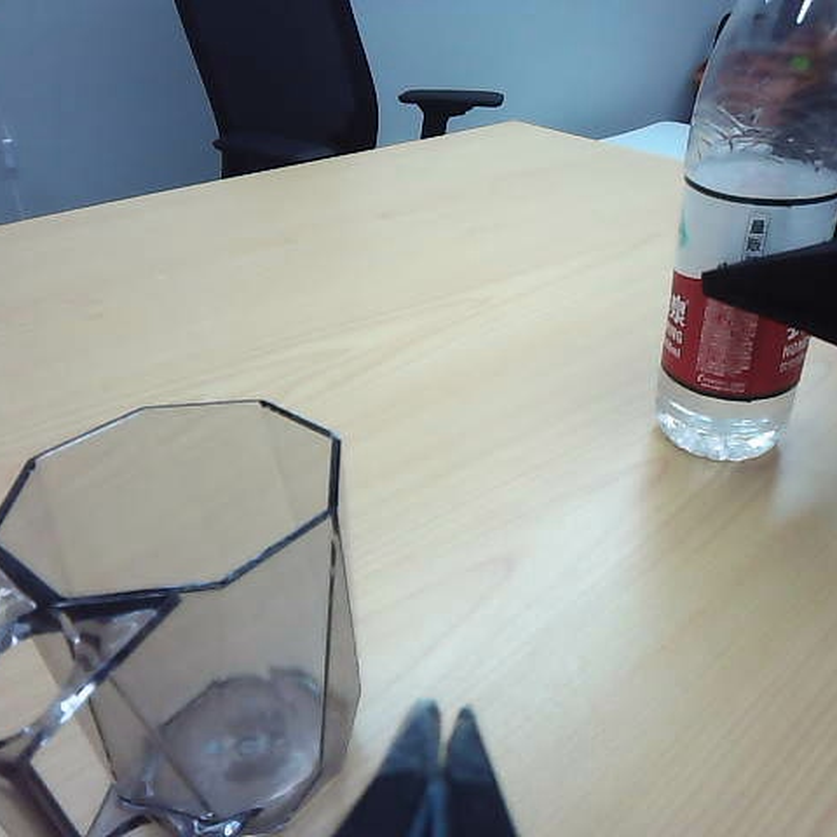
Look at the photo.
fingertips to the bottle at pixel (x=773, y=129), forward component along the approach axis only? 249 millimeters
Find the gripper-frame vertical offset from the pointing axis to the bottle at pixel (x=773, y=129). up by 30 millimeters
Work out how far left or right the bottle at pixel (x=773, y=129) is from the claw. right by 101 millimeters
